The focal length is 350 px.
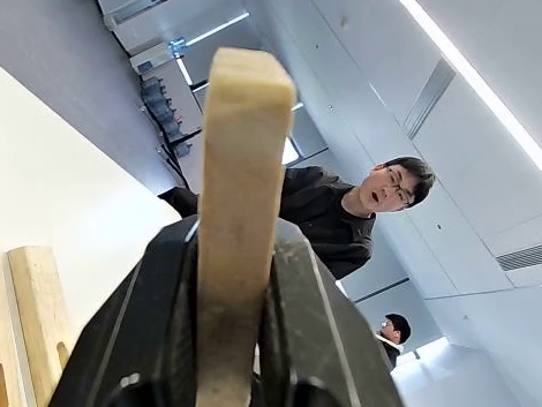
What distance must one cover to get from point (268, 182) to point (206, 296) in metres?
0.026

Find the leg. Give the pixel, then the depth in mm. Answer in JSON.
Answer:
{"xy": [240, 143], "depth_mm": 58}

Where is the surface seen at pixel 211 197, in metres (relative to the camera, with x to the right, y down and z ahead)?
(-0.011, -0.001, 0.061)

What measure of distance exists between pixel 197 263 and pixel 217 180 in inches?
0.88

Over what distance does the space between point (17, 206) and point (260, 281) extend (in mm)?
365

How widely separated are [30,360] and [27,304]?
0.044 metres

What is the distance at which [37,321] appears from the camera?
0.268m

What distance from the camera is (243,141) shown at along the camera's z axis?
5.8 centimetres

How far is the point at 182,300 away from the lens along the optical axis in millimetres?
62

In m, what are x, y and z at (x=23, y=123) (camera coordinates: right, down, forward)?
(-0.306, -0.099, 0.408)

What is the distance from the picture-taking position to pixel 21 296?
10.81 inches

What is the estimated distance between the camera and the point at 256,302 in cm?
6.9

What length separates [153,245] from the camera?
2.94 inches

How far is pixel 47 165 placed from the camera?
423 millimetres

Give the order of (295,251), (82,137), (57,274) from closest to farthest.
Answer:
(295,251) < (57,274) < (82,137)

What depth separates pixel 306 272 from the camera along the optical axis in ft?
0.228

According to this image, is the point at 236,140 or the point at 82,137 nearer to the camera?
the point at 236,140

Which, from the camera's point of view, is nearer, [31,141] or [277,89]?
[277,89]
